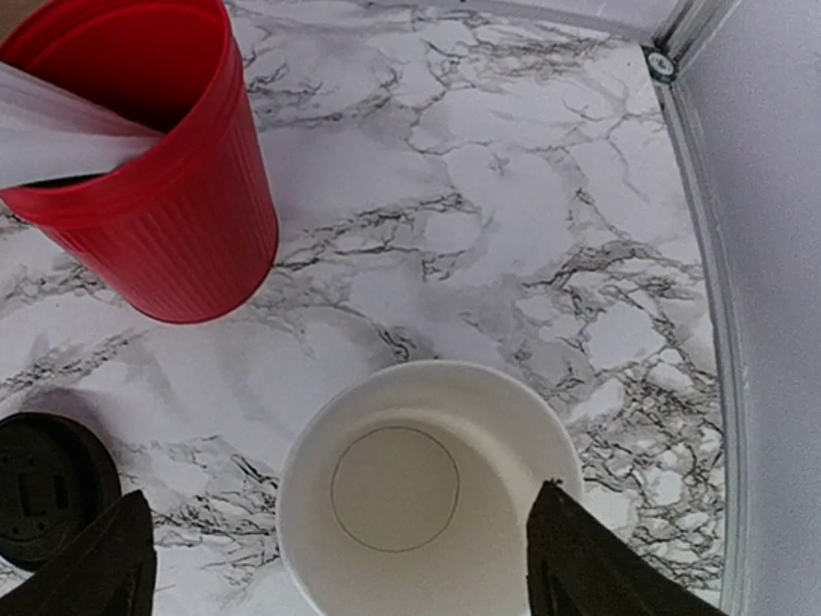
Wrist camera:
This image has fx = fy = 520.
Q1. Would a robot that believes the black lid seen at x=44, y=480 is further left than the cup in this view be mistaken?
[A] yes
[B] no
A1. [B] no

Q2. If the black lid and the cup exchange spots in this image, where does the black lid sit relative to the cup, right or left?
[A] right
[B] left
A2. [A] right

